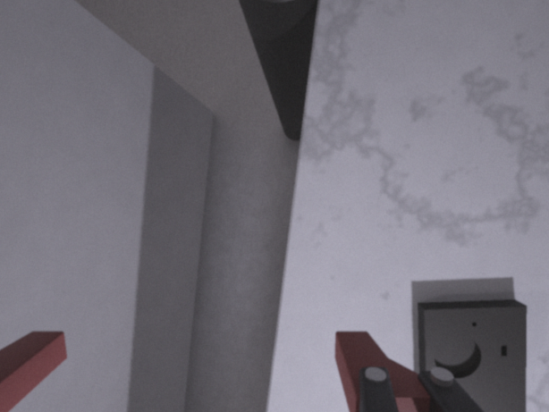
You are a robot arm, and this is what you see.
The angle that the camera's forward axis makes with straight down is 7°.
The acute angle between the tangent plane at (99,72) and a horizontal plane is 90°.
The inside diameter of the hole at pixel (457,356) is 4.0 centimetres.
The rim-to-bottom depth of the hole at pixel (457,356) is 0.7 centimetres.
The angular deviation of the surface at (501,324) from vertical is 90°.
